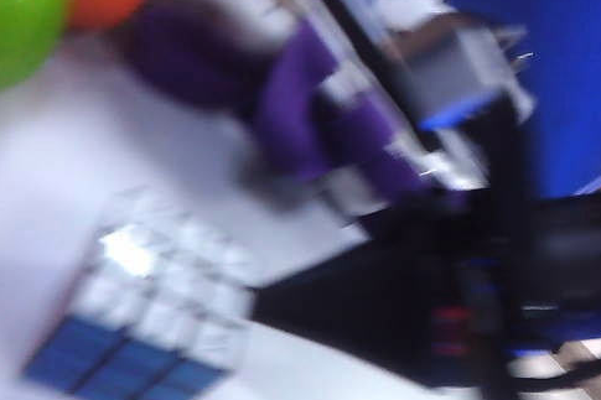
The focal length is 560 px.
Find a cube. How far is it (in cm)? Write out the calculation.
Position in the image: (145, 321)
Edges: (78, 281), (236, 362)
Size in the image = sqrt((236 - 78)^2 + (362 - 281)^2) = 178 px
Real size: about 5.7 cm
Distance = focal length * real size / size in the image = 560 * 5.7 / 178 = 17.9 cm
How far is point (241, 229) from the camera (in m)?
0.32
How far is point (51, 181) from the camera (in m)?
0.25
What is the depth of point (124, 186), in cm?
27.8
